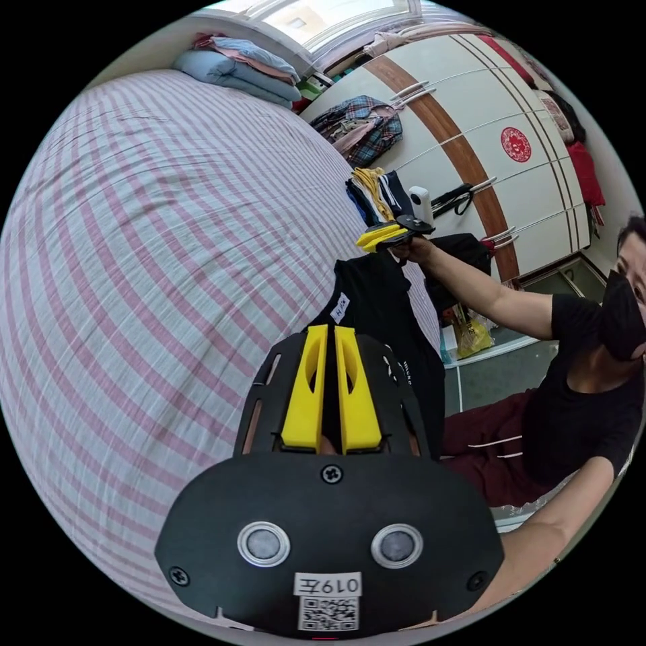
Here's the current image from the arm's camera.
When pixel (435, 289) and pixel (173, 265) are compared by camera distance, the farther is pixel (435, 289).
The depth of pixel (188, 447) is 4.5 inches.
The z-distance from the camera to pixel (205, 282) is 6.5 inches.
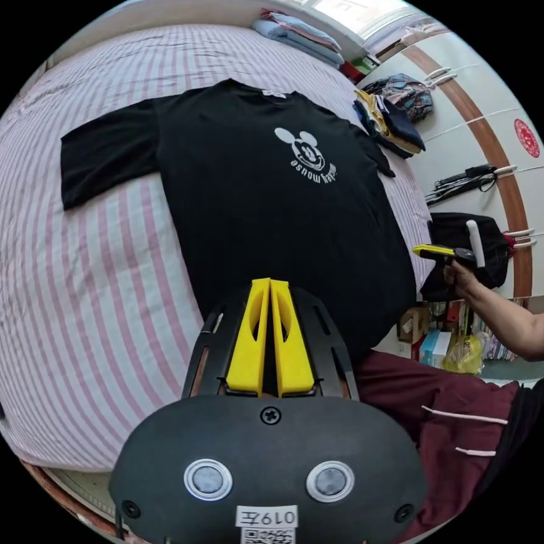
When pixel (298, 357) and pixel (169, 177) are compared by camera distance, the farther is pixel (169, 177).
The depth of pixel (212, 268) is 8.0 inches.
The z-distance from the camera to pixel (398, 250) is 15.9 inches.
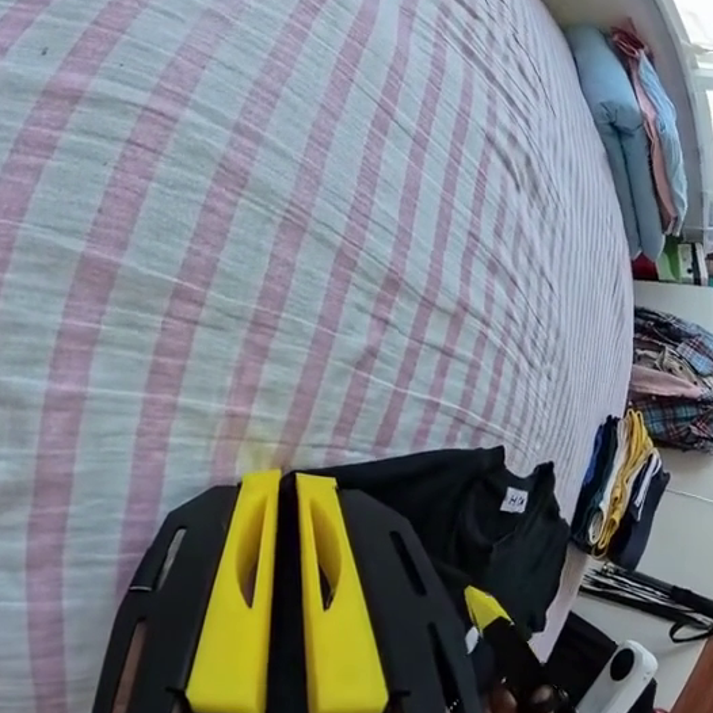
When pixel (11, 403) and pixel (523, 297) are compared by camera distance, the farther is pixel (523, 297).
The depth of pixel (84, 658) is 3.2 inches.
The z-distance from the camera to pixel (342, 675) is 2.0 inches.
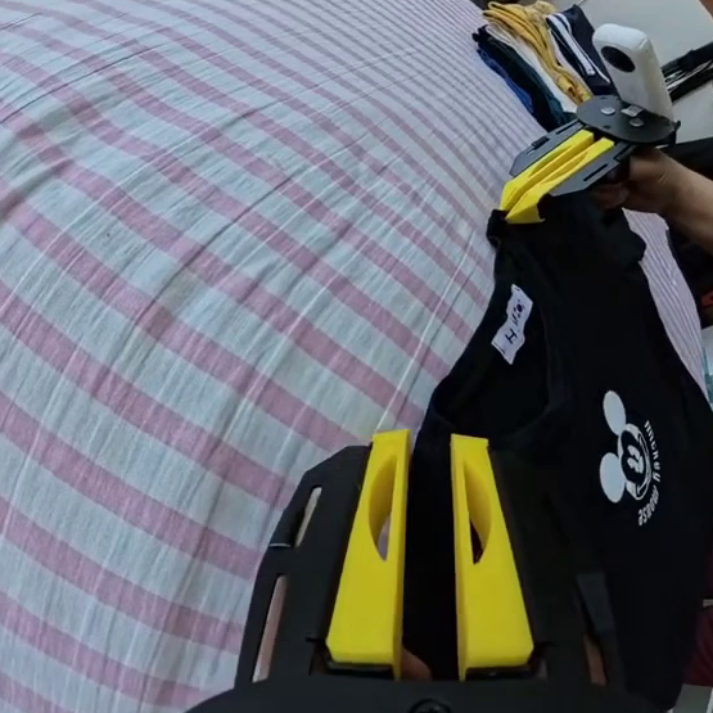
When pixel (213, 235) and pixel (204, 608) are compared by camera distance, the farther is pixel (213, 235).
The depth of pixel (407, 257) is 8.3 inches.
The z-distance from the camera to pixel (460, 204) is 10.2 inches.
